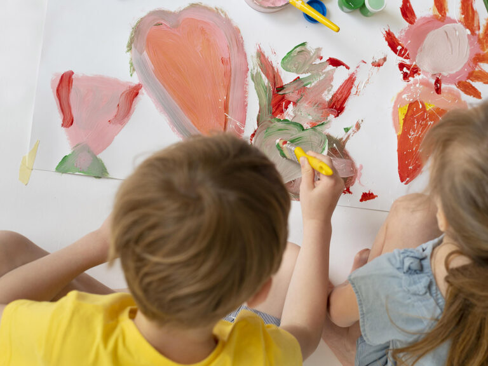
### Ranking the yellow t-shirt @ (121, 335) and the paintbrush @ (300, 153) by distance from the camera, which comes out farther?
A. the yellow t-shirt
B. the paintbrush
B

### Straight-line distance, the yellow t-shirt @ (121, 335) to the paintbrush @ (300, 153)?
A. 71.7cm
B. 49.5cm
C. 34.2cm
C

